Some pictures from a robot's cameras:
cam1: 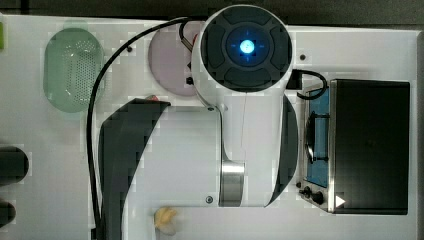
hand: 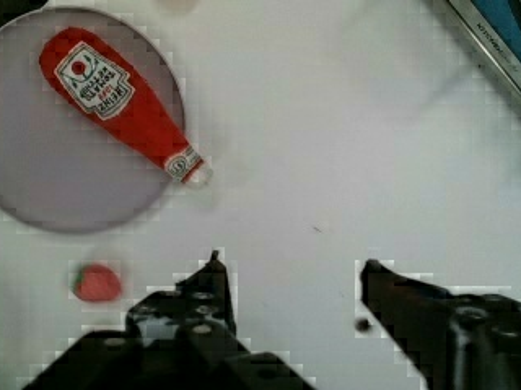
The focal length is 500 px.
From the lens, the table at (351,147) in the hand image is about 566 millimeters away.
